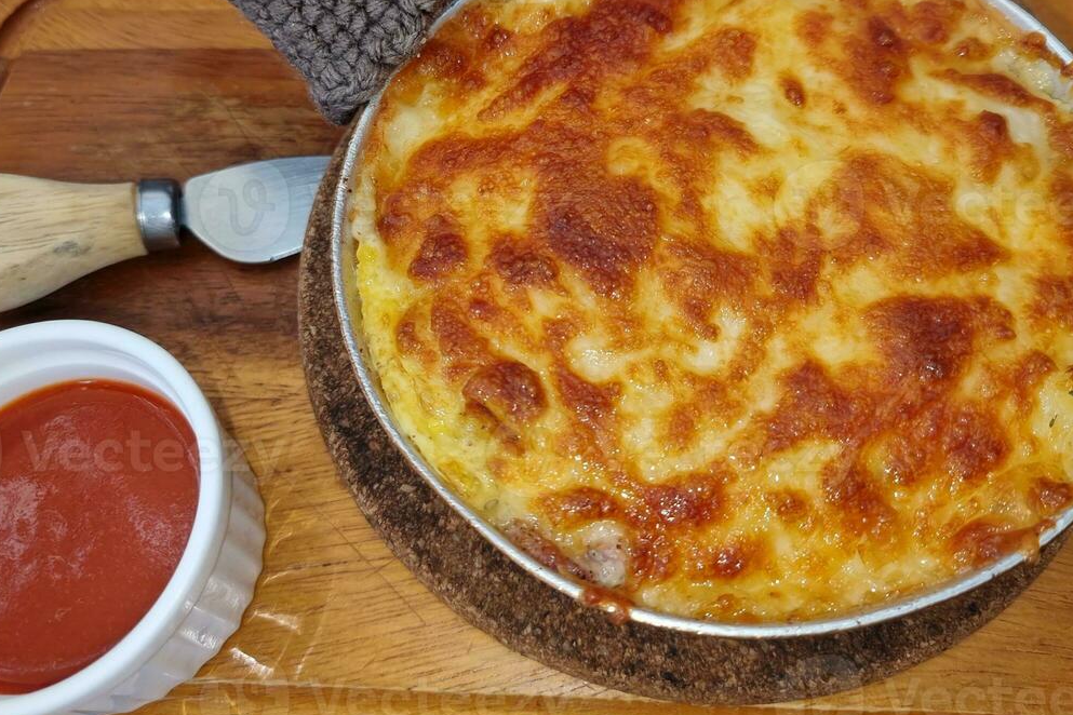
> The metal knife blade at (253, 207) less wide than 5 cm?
yes
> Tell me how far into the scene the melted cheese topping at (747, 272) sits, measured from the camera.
24.1 cm
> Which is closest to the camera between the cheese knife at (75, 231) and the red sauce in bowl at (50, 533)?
the red sauce in bowl
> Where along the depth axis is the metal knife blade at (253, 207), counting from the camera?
30.0 cm
